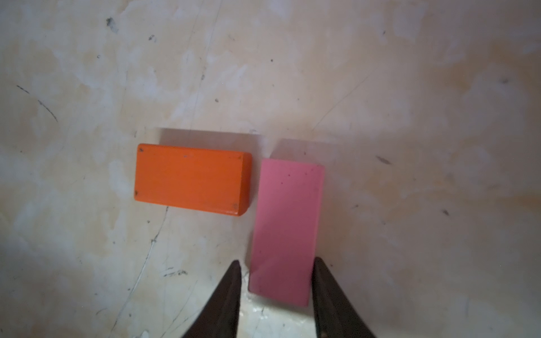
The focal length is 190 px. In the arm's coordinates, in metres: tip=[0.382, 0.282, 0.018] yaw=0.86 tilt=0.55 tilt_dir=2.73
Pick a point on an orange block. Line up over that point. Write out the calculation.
Orange block: pixel (189, 178)
Where the gripper would land: (273, 274)
Error right in the picture: about -0.041 m
Error up in the picture: about 0.044 m
Picture right, in the arm's axes = (cos(yaw), sin(yaw)) = (cos(0.86), sin(0.86)) = (0.652, 0.758)
Picture up, in the arm's axes = (-sin(yaw), cos(yaw)) = (-0.758, 0.652)
Move = error right * picture right + error up * picture up = -0.041 * (0.652, 0.758) + 0.044 * (-0.758, 0.652) = (-0.060, -0.002) m
Target = tip + move = (0.382, 0.282) + (-0.060, -0.002) = (0.322, 0.280) m
Length of the move = sqrt((-0.060)^2 + (-0.002)^2) = 0.060 m
Lined up to begin with (within 0.02 m)? 0.060 >= 0.02, so no
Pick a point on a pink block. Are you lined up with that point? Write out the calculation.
Pink block: pixel (285, 230)
Where the gripper would land: (273, 274)
Error right in the picture: about 0.007 m
Error up in the picture: about 0.022 m
Picture right, in the arm's axes = (cos(yaw), sin(yaw)) = (cos(0.86), sin(0.86)) = (0.652, 0.758)
Picture up, in the arm's axes = (-sin(yaw), cos(yaw)) = (-0.758, 0.652)
Move = error right * picture right + error up * picture up = 0.007 * (0.652, 0.758) + 0.022 * (-0.758, 0.652) = (-0.012, 0.020) m
Target = tip + move = (0.382, 0.282) + (-0.012, 0.020) = (0.370, 0.302) m
Length of the move = sqrt((-0.012)^2 + 0.020^2) = 0.023 m
Lined up (within 0.02 m)? 0.023 >= 0.02, so no
